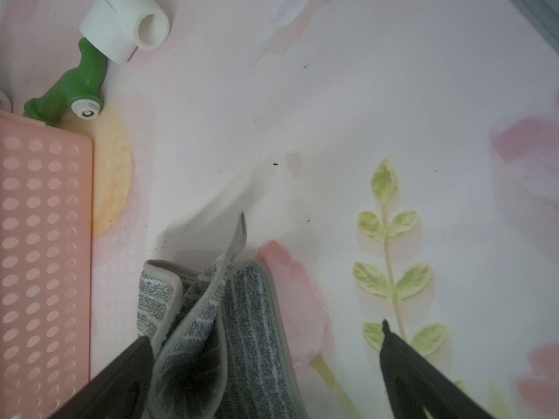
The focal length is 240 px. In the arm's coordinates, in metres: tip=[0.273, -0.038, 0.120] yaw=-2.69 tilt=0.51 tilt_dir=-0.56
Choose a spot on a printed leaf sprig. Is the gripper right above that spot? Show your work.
Printed leaf sprig: pixel (390, 261)
Where the gripper would land: (303, 273)
Error right in the picture ≈ 0.065 m
Error up in the picture ≈ 0.014 m
Picture right, in the arm's axes = (cos(yaw), sin(yaw)) = (cos(-2.69), sin(-2.69)) = (-0.900, -0.436)
Picture up, in the arm's axes = (-sin(yaw), cos(yaw)) = (0.436, -0.900)
Move = error right * picture right + error up * picture up = 0.065 * (-0.900, -0.436) + 0.014 * (0.436, -0.900) = (-0.052, -0.041) m
Target = tip + move = (0.273, -0.038) + (-0.052, -0.041) = (0.221, -0.079) m
Distance to move = sqrt((-0.052)^2 + (-0.041)^2) = 0.066 m
Lined up (within 0.02 m)? 0.066 >= 0.02, so no
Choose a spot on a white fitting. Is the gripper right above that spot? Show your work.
White fitting: pixel (126, 31)
Where the gripper would land: (303, 273)
Error right in the picture ≈ -0.144 m
Error up in the picture ≈ 0.185 m
Picture right, in the arm's axes = (cos(yaw), sin(yaw)) = (cos(-2.69), sin(-2.69)) = (-0.900, -0.436)
Picture up, in the arm's axes = (-sin(yaw), cos(yaw)) = (0.436, -0.900)
Move = error right * picture right + error up * picture up = -0.144 * (-0.900, -0.436) + 0.185 * (0.436, -0.900) = (0.210, -0.104) m
Target = tip + move = (0.273, -0.038) + (0.210, -0.104) = (0.483, -0.142) m
Distance to move = sqrt(0.210^2 + (-0.104)^2) = 0.234 m
Lined up (within 0.02 m)? 0.234 >= 0.02, so no
